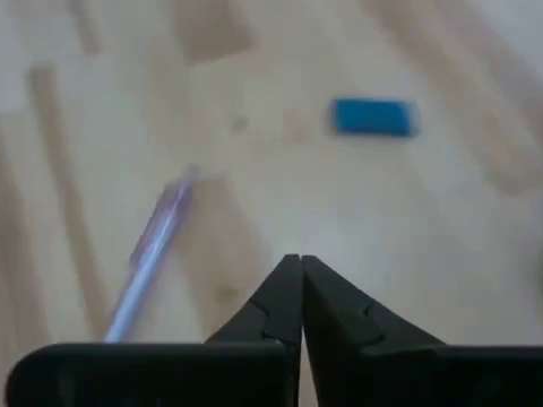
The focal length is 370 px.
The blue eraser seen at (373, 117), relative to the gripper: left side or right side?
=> right
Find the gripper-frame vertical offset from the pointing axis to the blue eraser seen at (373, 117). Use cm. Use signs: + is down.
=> -2.9
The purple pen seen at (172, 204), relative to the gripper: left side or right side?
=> left
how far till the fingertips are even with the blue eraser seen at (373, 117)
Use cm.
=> 12.0
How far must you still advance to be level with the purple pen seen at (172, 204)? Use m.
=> 0.075
